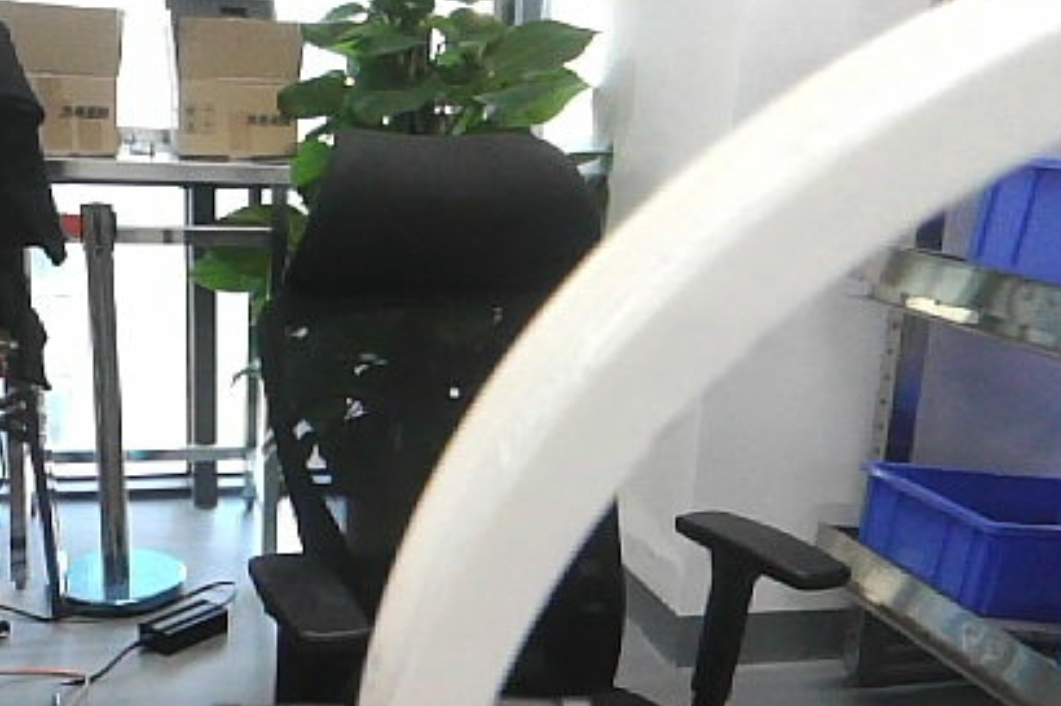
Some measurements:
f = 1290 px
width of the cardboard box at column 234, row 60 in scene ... 19.4 centimeters
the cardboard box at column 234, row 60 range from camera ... 255.9 centimeters
